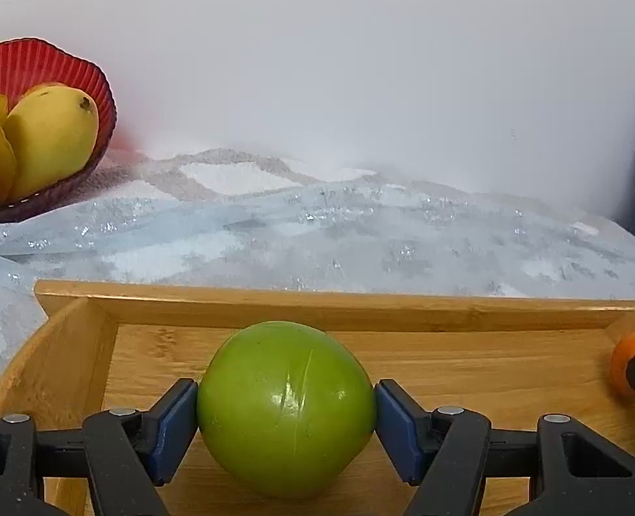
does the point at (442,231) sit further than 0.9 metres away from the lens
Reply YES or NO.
NO

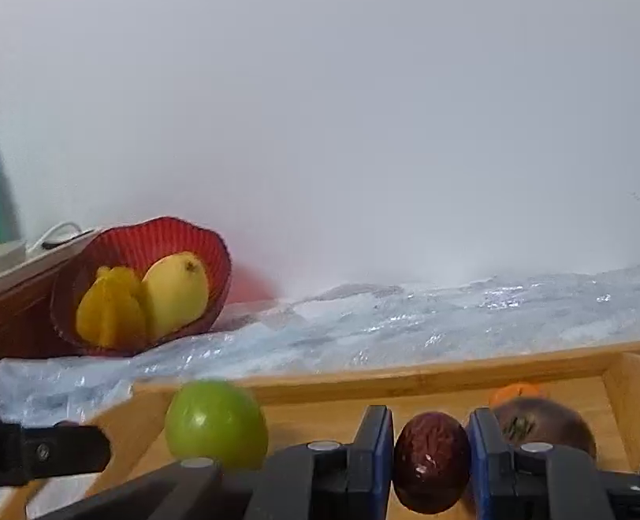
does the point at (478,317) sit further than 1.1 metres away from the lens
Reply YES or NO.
NO

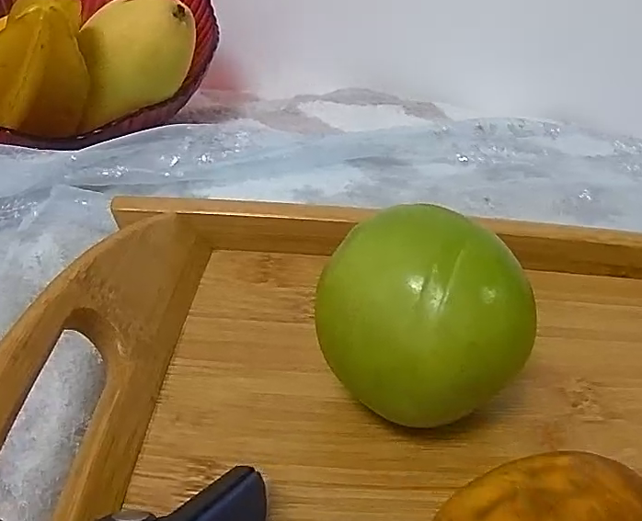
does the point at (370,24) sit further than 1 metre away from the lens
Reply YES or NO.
NO

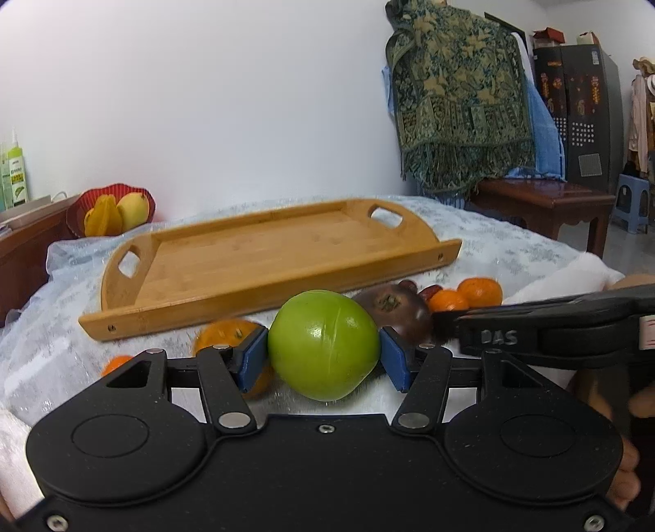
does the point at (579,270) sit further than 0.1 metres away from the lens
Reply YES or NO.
YES

